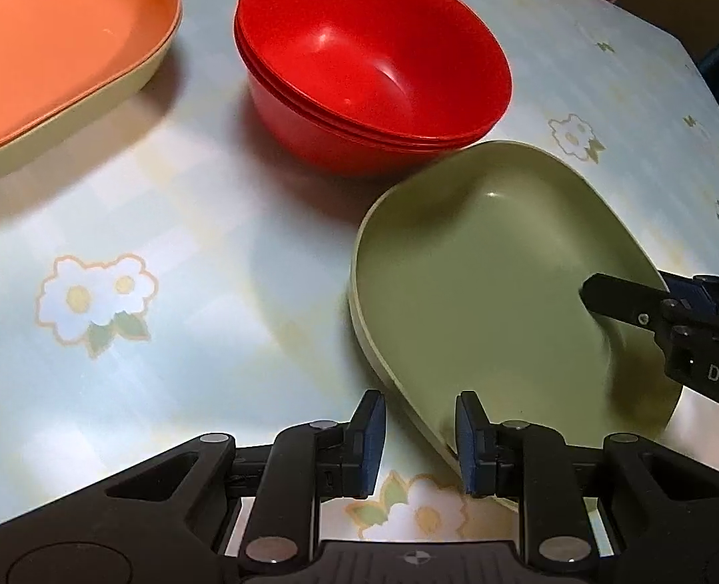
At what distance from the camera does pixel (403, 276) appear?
18.4 centimeters
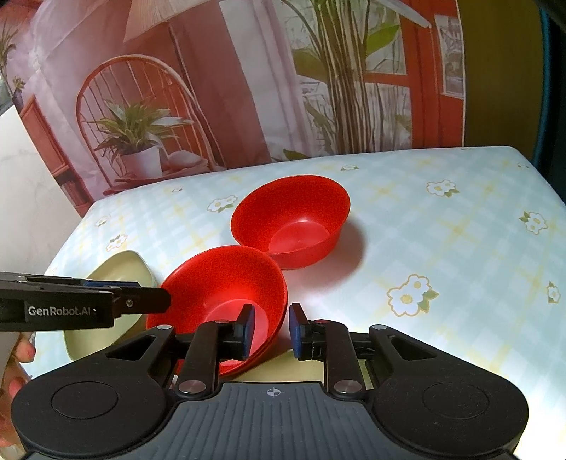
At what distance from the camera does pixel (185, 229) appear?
36.8 centimeters
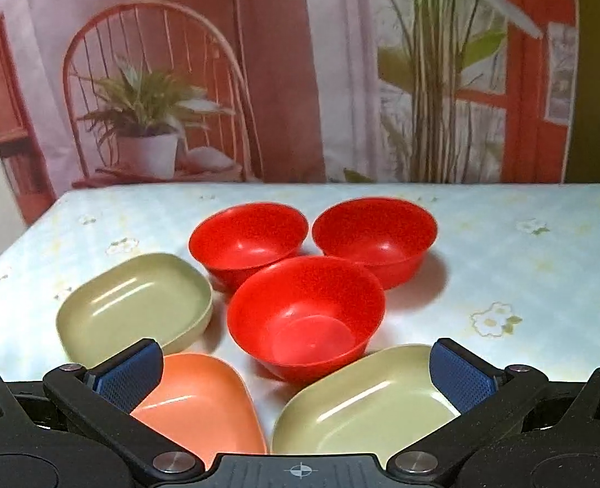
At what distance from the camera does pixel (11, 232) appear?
102.3 centimeters
